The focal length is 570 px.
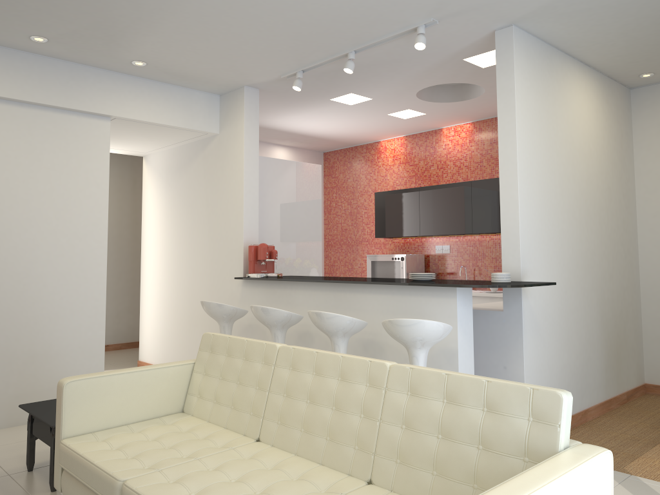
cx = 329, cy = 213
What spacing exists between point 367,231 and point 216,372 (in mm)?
5593

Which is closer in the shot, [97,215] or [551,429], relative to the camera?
[551,429]

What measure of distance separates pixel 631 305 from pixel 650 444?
5.92 feet

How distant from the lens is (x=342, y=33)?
460 centimetres

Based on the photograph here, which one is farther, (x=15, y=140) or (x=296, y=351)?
(x=15, y=140)

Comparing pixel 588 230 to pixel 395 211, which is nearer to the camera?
pixel 588 230

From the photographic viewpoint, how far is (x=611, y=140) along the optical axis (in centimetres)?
566

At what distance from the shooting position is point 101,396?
3192mm

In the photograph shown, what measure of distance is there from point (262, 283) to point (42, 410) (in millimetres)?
2294

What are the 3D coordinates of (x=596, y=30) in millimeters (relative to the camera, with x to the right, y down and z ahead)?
(2130, -1464, 4560)

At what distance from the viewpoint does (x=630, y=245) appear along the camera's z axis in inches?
230

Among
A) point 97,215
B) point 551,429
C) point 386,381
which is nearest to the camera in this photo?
point 551,429

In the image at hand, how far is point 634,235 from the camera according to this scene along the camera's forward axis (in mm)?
5928

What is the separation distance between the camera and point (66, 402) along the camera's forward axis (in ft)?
10.0

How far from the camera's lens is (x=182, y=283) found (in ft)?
21.9

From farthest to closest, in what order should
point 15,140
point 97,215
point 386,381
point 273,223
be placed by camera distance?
point 273,223 → point 97,215 → point 15,140 → point 386,381

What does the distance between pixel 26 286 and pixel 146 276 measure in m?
2.45

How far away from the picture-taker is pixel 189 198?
6653 millimetres

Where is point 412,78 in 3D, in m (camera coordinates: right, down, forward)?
(0.83, -1.36, 5.74)

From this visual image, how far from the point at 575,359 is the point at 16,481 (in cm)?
425

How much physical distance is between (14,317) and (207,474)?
3164 millimetres

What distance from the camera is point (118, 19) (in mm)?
4292

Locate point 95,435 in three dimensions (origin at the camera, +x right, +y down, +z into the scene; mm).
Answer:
(-1275, 1206, 3106)
